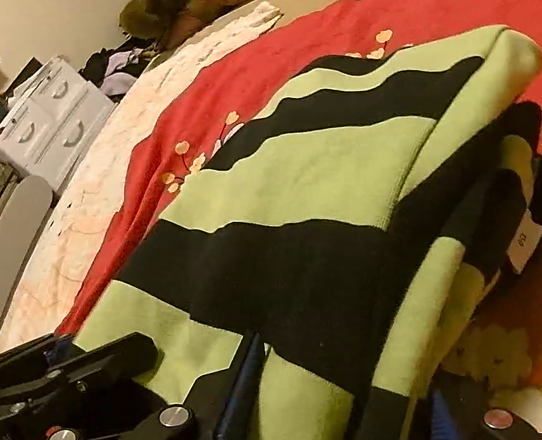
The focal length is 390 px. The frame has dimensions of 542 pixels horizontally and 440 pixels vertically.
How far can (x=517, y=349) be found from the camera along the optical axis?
0.411 ft

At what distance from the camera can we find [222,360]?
0.422ft

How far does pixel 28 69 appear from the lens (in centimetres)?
157.2

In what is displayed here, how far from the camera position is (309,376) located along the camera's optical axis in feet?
0.293

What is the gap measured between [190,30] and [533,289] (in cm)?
116.1

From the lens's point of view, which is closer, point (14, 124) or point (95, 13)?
point (14, 124)

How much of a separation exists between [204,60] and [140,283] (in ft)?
2.130

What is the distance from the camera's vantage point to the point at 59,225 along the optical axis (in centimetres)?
77.1

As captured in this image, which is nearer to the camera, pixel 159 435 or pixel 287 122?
pixel 159 435

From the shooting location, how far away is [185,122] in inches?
19.09

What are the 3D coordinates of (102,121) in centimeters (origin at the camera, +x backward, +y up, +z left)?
(-174.7, 48.9, 83.9)

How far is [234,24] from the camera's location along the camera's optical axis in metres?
0.762

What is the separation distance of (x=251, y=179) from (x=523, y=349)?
0.132 metres

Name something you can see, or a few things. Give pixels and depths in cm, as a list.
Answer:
- sweater (327, 198): 11.7 cm

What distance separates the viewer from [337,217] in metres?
0.109

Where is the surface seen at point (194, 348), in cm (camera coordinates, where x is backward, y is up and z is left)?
(-14.4, -4.9, 3.1)

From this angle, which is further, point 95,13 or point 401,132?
point 95,13

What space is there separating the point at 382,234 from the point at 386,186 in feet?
0.047
